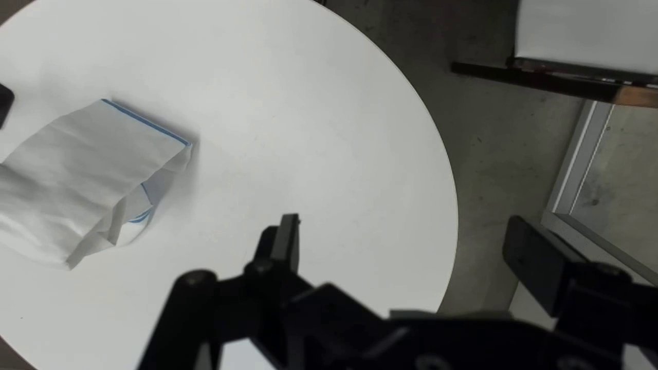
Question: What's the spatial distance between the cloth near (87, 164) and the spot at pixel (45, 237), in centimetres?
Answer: 10.3cm

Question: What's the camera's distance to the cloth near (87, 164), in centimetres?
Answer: 44.9cm

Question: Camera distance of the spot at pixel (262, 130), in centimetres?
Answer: 58.7cm

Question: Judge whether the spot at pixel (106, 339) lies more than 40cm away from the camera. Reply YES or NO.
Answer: YES

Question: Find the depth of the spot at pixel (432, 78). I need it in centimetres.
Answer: 124.5cm

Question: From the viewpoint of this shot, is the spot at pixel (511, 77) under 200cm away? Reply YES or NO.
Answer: YES

